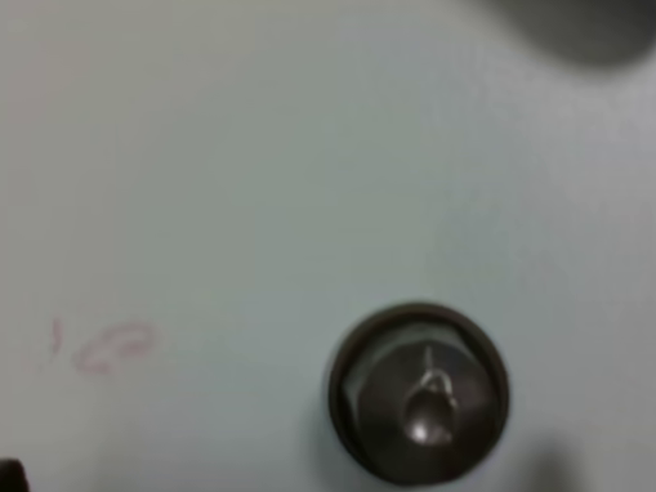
[request] Please tell me the depth of the surface at column 96, row 139 as seen from the camera. No need to be exact. Don't use digits.
[reply] one hundred sixty-one millimetres
[request] If I'm looking through this camera, how far away is the tiny dark grey metallic capsule near column 418, row 393? No need to be exact. Don't use digits.
[reply] one hundred twenty-three millimetres
[request] Give the depth of the surface at column 389, row 31 relative to the camera. No need to be exact. Don't use digits.
[reply] one hundred fifty-seven millimetres
[request] How far is the surface at column 96, row 139 to the tiny dark grey metallic capsule near column 418, row 393? No need to be exact. Don't use digits.
[reply] eighty-five millimetres
[request] i need the depth for the surface at column 331, row 253
No need to be exact. Don't use digits.
[reply] one hundred fifty-four millimetres
[request] Distance between the surface at column 184, row 322 and the surface at column 355, row 466 please
No need to be exact. Don't use digits.
[reply] forty-three millimetres
